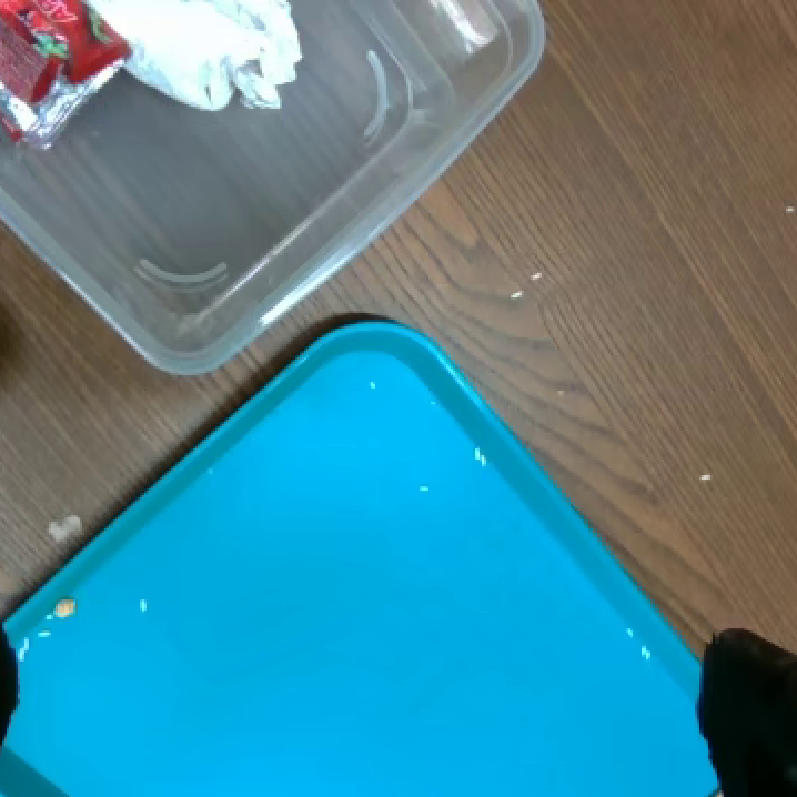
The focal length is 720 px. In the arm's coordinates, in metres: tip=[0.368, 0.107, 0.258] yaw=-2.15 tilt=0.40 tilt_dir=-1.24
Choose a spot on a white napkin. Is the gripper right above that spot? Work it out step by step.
White napkin: pixel (216, 45)
Going straight down, the gripper lands at: (221, 399)
Offset right in the picture ≈ -0.004 m
Offset up in the picture ≈ 0.145 m
Picture right, in the arm's axes = (cos(yaw), sin(yaw)) = (cos(-2.15), sin(-2.15)) = (-0.547, -0.837)
Picture up, in the arm's axes = (-sin(yaw), cos(yaw)) = (0.837, -0.547)
Move = offset right × picture right + offset up × picture up = -0.004 × (-0.547, -0.837) + 0.145 × (0.837, -0.547) = (0.124, -0.076) m
New position = tip + move = (0.368, 0.107) + (0.124, -0.076) = (0.492, 0.031) m
Length of the move = √(0.124² + (-0.076)²) = 0.145 m
Lined up (within 0.02 m)? 0.145 ≥ 0.02, so no
